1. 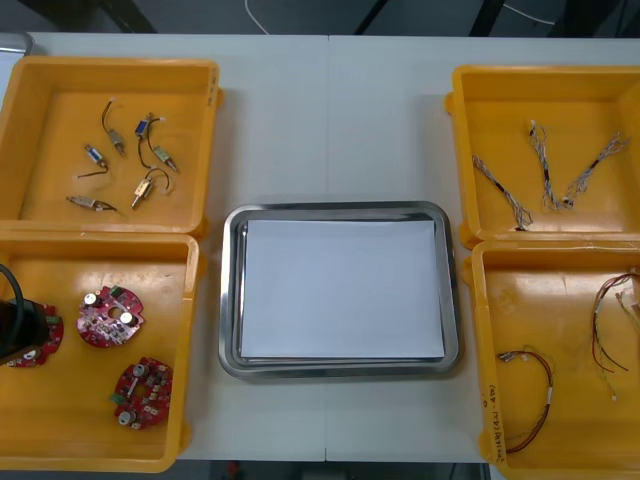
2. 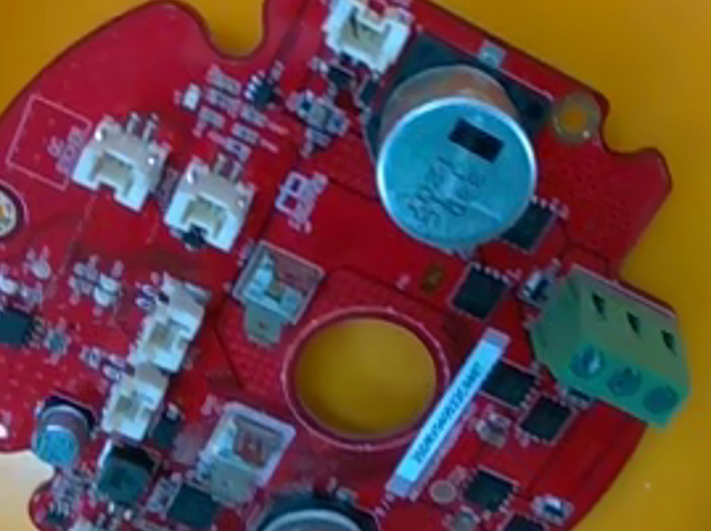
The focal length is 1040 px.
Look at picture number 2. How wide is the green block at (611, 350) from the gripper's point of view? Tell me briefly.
The true width of the green block at (611, 350) is 1.9 centimetres.
